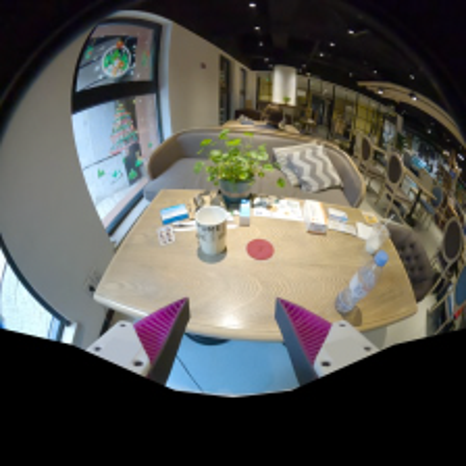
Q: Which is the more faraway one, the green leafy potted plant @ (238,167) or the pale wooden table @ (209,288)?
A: the green leafy potted plant
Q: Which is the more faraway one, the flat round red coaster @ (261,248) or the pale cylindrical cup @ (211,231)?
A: the flat round red coaster
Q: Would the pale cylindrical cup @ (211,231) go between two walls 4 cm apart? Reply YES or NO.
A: NO
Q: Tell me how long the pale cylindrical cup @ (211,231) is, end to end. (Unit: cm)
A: 15.1 cm
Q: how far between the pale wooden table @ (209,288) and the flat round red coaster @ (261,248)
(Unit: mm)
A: 216 mm
